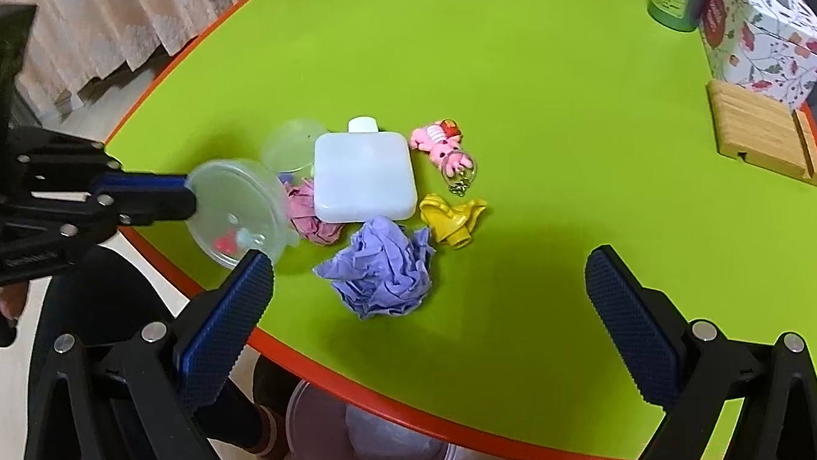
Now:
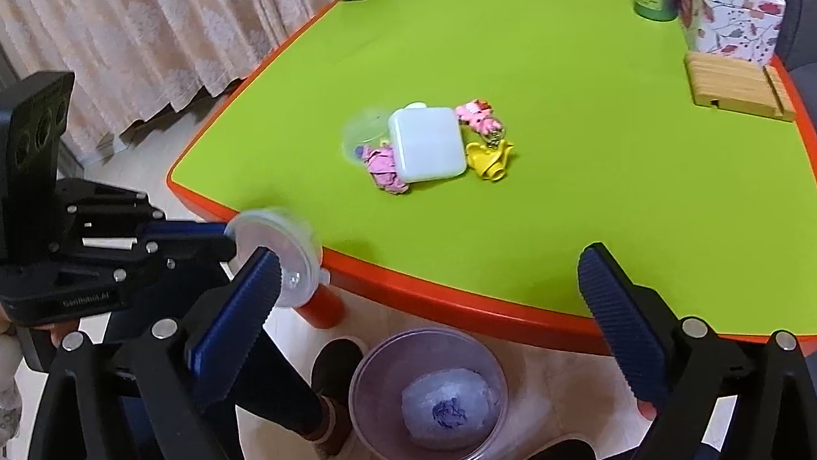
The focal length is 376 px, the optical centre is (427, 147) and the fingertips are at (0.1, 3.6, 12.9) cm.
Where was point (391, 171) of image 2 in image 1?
[312, 215]
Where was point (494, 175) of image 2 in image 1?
[456, 243]
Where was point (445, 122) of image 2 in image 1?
[393, 161]
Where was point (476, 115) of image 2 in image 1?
[440, 145]
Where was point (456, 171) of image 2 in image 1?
[405, 214]
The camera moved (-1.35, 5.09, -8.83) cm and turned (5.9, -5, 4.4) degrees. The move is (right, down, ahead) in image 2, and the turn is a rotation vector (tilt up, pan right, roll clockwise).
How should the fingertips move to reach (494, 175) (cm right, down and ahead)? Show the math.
In image 1: (456, 243)
Lens distortion: small
Corrected for the turn = (456, 243) rotated by (-5.9, 5, -4.4) degrees = (500, 283)
Shift in y = 283 - 175 = 108 px
Pixels from centre = 283 - 147 = 136 px
Depth = (focal length * move down - pixels from centre * move ahead) / shift = (376 * 5.09 - 136 * (-8.83)) / 108 = (1913.84 - (-1200.88)) / 108 = 3114.72 / 108 = 28.8 cm
Right of the camera = (x - centre x) * depth / focal length = (494 - 427) * 28.8 / 376 = 5.1 cm
Down from the camera = (y - centre y) * depth / focal length = (175 - 147) * 28.8 / 376 = 2.1 cm
Offset = (right, down, depth) - fingertips = (5.1, 2.1, 28.8) - (0.1, 3.6, 12.9) = (5.0, -1.5, 15.9) cm
Between the fingers? no
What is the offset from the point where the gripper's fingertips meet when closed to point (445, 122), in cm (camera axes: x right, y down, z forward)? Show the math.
In image 1: (393, 161)
Lens distortion: small
Corrected for the turn = (393, 161) rotated by (-5.9, 5, -4.4) degrees = (428, 201)
Shift in y = 201 - 122 = 79 px
Pixels from centre = 201 - 147 = 54 px
Depth = (focal length * move down - pixels from centre * move ahead) / shift = (376 * 5.09 - 54 * (-8.83)) / 79 = (1913.84 - (-476.82)) / 79 = 2390.66 / 79 = 30.3 cm
Right of the camera = (x - centre x) * depth / focal length = (445 - 427) * 30.3 / 376 = 1.5 cm
Down from the camera = (y - centre y) * depth / focal length = (122 - 147) * 30.3 / 376 = -2.0 cm
Offset = (right, down, depth) - fingertips = (1.5, -2.0, 30.3) - (0.1, 3.6, 12.9) = (1.4, -5.6, 17.4) cm
Between the fingers? no
